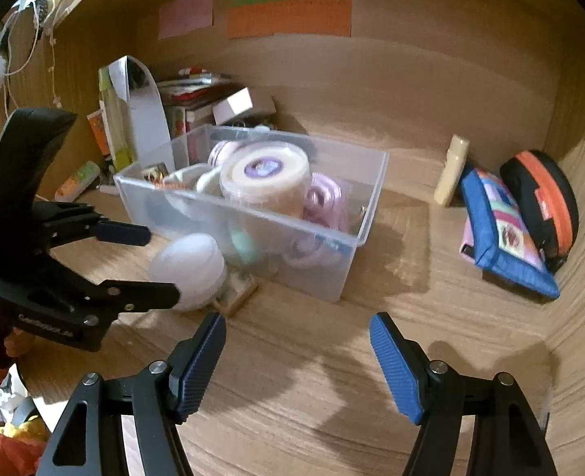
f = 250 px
Say the depth of the point at (282, 335).
Approx. 0.177 m.

I need the actual distance from the point at (132, 73) to the point at (397, 386), not the on-screen one.
Approx. 0.460 m.

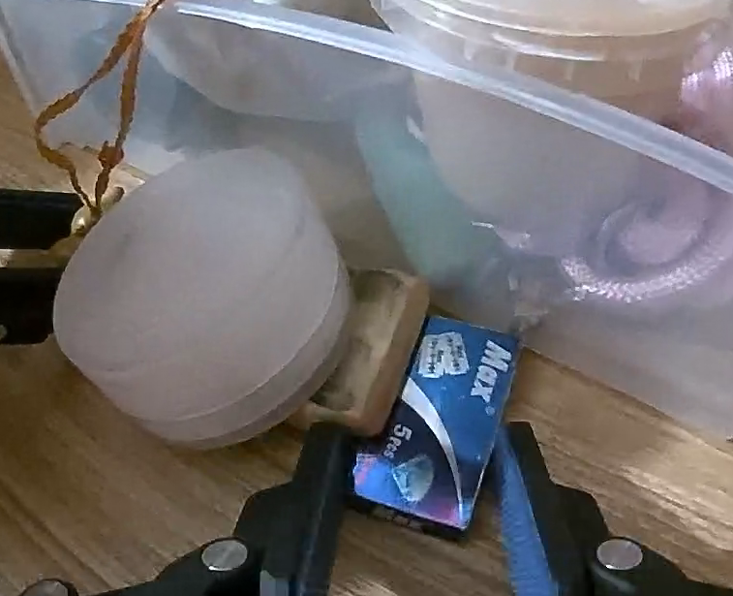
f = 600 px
Say the depth of the point at (207, 84).
Approx. 0.126 m.

I need the actual distance from the point at (710, 85) to the point at (259, 144), not the on-screen one.
Approx. 0.133 m.

